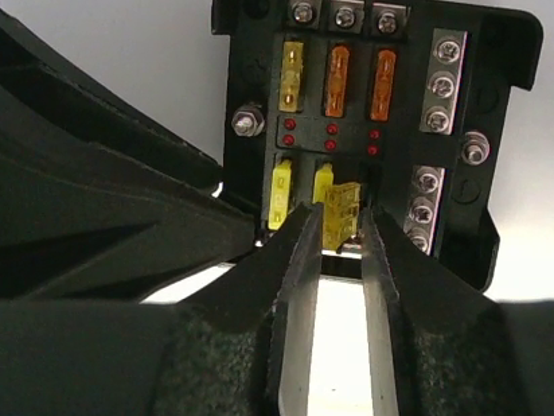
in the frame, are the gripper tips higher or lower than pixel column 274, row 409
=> Higher.
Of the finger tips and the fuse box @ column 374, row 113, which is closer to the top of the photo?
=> The fuse box @ column 374, row 113.
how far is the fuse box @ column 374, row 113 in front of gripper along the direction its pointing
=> 0.019 m.
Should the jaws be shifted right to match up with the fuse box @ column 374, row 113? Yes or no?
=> Yes.
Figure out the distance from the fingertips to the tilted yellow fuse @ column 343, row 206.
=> 0.007 m.
